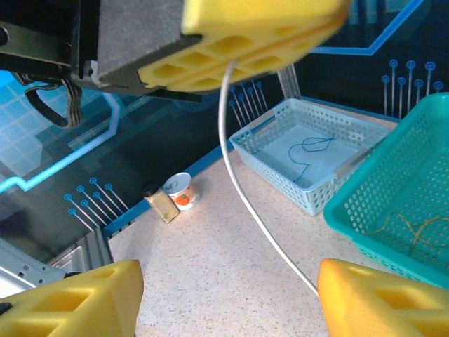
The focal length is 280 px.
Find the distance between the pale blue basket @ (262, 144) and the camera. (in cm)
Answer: Looks like 73.7 cm.
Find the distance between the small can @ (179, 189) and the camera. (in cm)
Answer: Looks like 65.0 cm.
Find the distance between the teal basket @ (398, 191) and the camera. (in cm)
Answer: Looks like 47.4 cm.
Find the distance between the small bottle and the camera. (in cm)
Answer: Looks like 61.9 cm.
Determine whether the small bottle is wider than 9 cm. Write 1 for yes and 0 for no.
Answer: 0
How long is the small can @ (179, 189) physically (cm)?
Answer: It measures roughly 9.3 cm.
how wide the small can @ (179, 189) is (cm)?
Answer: About 5.9 cm, judging by the image.
